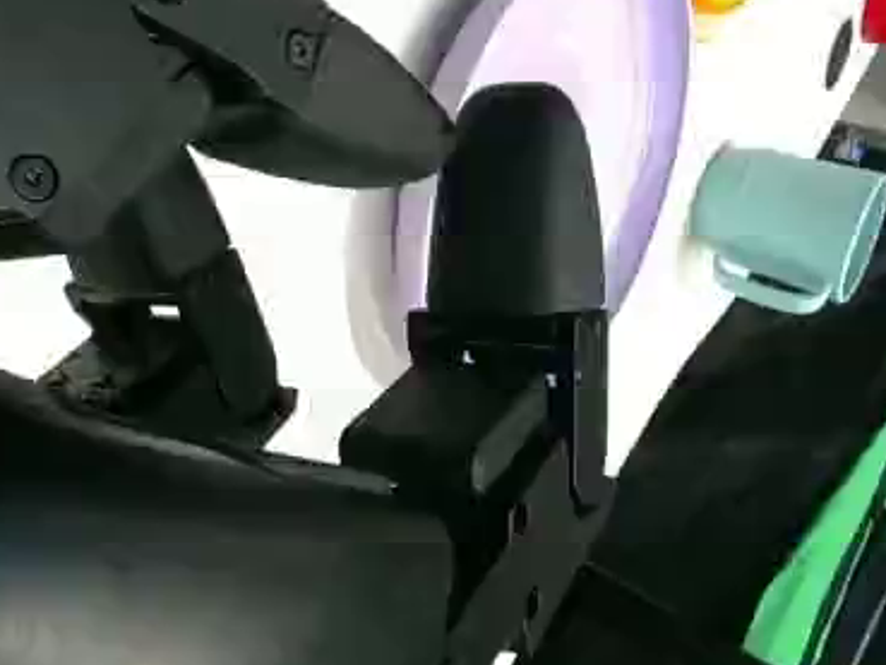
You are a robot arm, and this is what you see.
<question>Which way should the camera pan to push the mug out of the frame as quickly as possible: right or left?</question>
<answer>Left</answer>
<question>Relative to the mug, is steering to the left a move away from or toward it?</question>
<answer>Away from</answer>
